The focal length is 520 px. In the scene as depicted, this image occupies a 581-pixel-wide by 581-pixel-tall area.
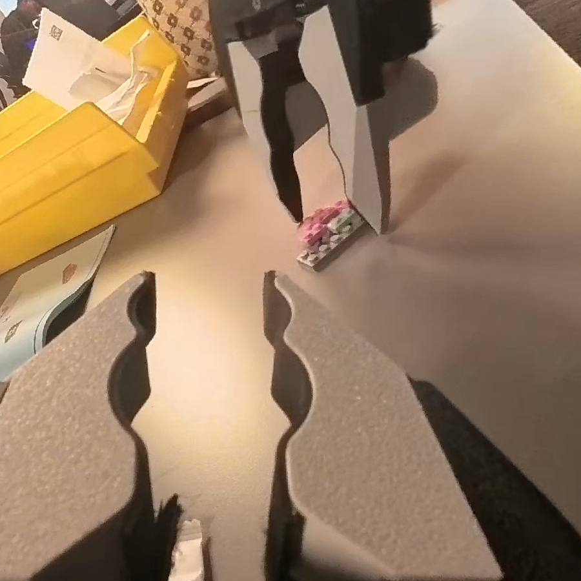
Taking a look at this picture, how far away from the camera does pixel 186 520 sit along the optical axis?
0.190 meters

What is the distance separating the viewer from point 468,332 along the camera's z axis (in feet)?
0.668

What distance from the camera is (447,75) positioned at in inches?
14.78

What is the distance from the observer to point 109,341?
9.9 centimetres

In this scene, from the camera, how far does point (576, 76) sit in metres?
0.301

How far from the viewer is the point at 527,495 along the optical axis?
0.254 feet

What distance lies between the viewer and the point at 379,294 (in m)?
0.241

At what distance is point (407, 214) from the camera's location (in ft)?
0.910
